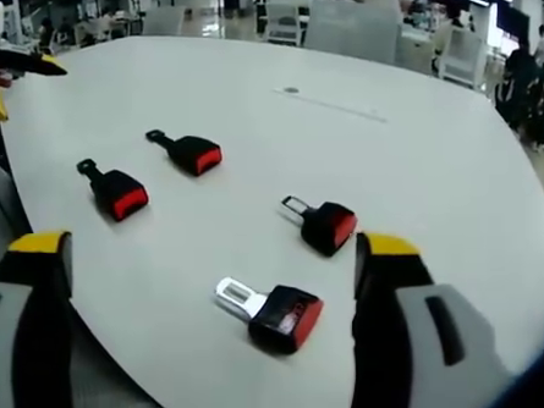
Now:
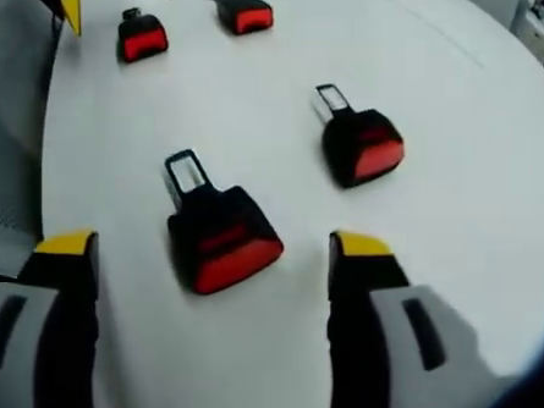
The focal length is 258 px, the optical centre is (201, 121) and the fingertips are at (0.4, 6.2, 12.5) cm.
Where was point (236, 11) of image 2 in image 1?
[194, 157]
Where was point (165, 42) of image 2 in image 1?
[146, 197]
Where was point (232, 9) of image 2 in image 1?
[189, 155]
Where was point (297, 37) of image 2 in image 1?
[243, 163]
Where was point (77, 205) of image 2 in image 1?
[155, 351]
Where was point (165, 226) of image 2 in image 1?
[245, 332]
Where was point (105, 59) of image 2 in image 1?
[89, 219]
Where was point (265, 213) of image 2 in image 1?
[303, 290]
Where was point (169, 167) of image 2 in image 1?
[219, 295]
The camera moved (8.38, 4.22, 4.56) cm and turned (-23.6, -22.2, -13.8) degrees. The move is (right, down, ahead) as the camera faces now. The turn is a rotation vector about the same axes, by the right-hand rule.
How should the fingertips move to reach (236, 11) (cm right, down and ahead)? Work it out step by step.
Same point in image 1: (194, 157)
Lens distortion: small
With the camera's turn undone = (194, 157) rotated by (23.6, 22.2, 13.8) degrees = (304, 57)
Parallax in x = 304 - 236 = 68 px
Pixels from centre = 304 - 201 = 103 px
Depth = (focal length × move right - pixels from centre × move ahead) / parallax = (258 × 8.38 - 103 × 4.56) / 68 = (2162.04 - 469.68) / 68 = 1692.36 / 68 = 24.9 cm
Right of the camera ≈ 3.6 cm
Down from the camera ≈ -11.5 cm
Offset = (right, down, depth) - fingertips = (3.6, -11.5, 24.9) - (0.4, 6.2, 12.5) = (3.2, -17.7, 12.4) cm
Is that point where the fingertips would close? no
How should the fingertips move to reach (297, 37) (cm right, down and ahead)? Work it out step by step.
Same point in image 1: (243, 163)
Lens distortion: too large to triangulate
Depth by eye ≈ 26.5 cm
Right of the camera ≈ 10.8 cm
Down from the camera ≈ -9.5 cm
Offset = (right, down, depth) - fingertips = (10.8, -9.5, 26.5) - (0.4, 6.2, 12.5) = (10.4, -15.7, 14.0) cm
Is that point where the fingertips would close? no
